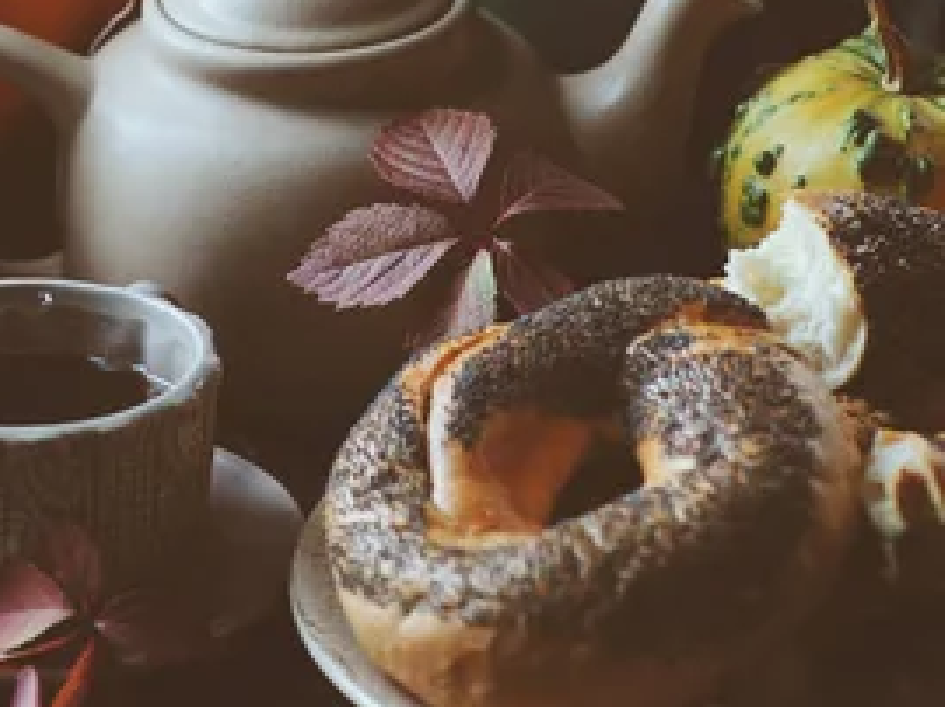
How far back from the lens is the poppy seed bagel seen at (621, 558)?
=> Its depth is about 96.8 centimeters.
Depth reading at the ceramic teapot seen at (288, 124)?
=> Depth: 112.8 centimeters.
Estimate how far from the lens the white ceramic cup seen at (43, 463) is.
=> Estimated at 102.3 centimeters.
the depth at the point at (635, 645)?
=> Looks like 96.1 centimeters.
